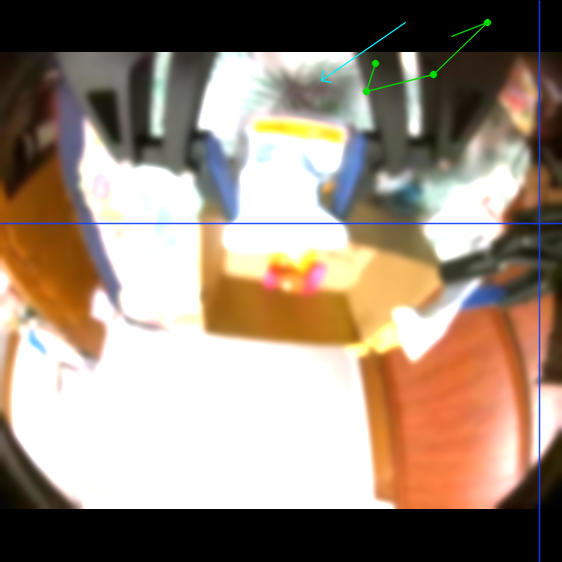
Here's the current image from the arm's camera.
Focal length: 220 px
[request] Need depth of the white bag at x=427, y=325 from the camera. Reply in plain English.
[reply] It's roughly 129 millimetres from the lens.
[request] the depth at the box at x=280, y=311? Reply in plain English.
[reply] 396 millimetres from the camera.
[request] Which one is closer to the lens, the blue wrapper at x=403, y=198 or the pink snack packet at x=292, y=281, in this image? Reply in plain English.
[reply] The blue wrapper.
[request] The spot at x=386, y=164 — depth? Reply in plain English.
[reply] Around 68 millimetres.
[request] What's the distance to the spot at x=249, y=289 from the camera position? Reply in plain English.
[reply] Around 403 millimetres.
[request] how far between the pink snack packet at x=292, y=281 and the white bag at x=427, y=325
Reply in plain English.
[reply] ~272 millimetres
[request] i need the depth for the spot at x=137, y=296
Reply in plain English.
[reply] I'd estimate 915 millimetres.
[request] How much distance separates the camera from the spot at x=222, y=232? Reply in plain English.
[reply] I'd say 276 millimetres.
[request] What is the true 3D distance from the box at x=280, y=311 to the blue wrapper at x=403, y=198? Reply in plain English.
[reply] My estimate is 288 millimetres.
